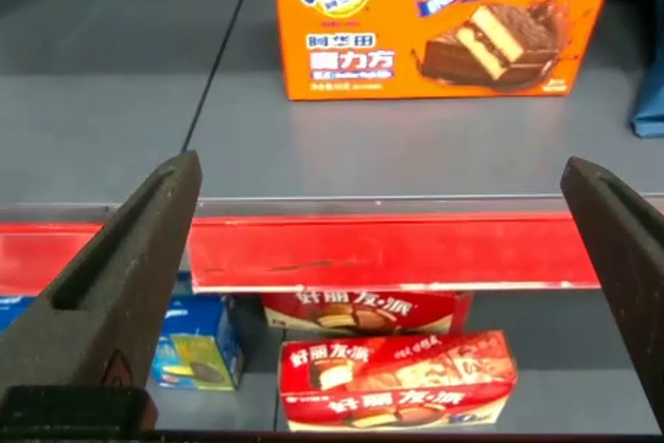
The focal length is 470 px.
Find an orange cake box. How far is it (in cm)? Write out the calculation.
Location: (442, 9)
Edges: (279, 11), (599, 11)
Apparent size = 599 − 279 = 320 px
True size ≈ 17.6 cm
Depth = focal length × true size ÷ apparent size = 470 × 17.6 ÷ 320 = 25.9 cm
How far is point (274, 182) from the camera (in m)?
0.25
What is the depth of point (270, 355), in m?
0.60
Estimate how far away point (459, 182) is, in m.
0.24
